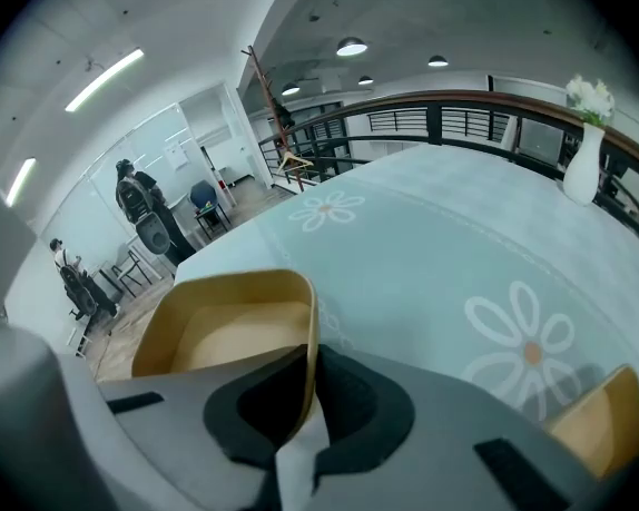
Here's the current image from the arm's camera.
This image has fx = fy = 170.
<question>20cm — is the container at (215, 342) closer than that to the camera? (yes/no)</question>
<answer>yes</answer>
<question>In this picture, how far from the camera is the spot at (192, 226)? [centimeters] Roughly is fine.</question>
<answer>223cm</answer>
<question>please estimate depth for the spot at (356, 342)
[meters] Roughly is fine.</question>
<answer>0.14m</answer>
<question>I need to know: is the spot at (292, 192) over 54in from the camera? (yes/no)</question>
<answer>yes</answer>
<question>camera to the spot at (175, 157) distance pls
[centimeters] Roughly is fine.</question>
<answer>228cm</answer>
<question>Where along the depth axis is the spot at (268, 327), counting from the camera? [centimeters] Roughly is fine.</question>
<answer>14cm</answer>
